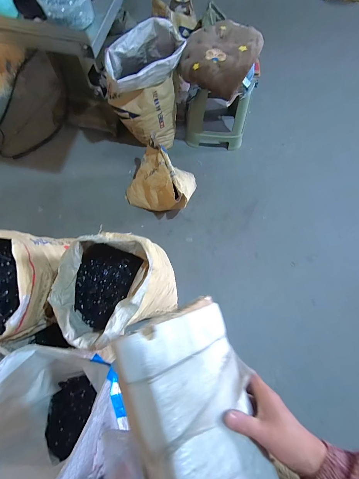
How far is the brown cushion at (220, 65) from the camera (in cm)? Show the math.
Edge pixels: (252, 26), (215, 97)
True size ≈ 40.8 cm
Size in the image = √((252 - 215)² + (97 - 26)²) = 80 px
Focal length ≈ 240 px
Distance = focal length × true size / size in the image = 240 × 40.8 / 80 = 122.4 cm
